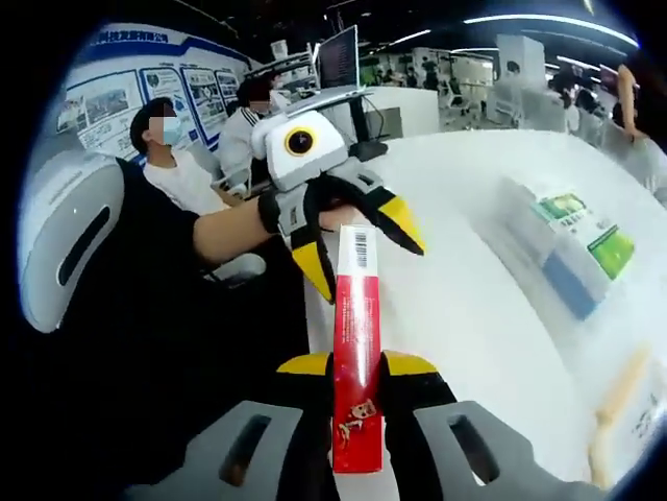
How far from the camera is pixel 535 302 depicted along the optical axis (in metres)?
0.168

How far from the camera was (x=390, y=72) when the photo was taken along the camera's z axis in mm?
3457

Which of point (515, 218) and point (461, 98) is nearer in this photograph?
point (515, 218)

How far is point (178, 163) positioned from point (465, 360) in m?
1.077

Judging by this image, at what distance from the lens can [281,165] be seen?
0.187 meters

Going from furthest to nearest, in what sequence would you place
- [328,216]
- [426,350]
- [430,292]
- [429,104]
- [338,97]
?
[429,104], [338,97], [328,216], [430,292], [426,350]

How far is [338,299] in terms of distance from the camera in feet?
0.405

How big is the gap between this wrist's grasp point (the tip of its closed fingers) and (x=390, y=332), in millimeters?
66

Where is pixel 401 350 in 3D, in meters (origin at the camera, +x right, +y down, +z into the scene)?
(0.039, 0.083, 0.175)

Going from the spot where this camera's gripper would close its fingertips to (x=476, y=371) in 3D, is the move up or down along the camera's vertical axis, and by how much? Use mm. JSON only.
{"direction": "down", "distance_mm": 42}

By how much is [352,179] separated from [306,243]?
0.250 ft

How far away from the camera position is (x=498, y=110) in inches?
93.75

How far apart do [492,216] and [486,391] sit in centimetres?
22.8

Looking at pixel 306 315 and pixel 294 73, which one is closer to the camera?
pixel 306 315

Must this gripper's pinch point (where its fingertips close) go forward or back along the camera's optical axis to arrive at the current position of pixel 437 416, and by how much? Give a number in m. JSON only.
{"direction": "back", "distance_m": 0.076}

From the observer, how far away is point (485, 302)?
0.186 meters

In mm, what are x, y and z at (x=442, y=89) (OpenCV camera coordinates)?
(1493, -2884, 2852)

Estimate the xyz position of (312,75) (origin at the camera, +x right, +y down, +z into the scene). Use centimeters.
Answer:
(-81.4, -322.6, 296.5)

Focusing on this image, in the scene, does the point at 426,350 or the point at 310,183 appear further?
the point at 310,183

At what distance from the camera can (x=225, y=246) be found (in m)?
0.313

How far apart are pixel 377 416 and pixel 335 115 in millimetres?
1746

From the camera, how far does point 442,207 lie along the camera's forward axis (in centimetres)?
29.6

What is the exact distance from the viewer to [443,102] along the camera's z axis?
9.604 feet

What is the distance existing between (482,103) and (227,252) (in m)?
4.349

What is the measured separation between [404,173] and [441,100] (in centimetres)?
386.6

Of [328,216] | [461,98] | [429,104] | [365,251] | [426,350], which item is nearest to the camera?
[365,251]

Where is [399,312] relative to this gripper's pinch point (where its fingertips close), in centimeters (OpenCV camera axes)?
(2.9, 0.0, 7.4)
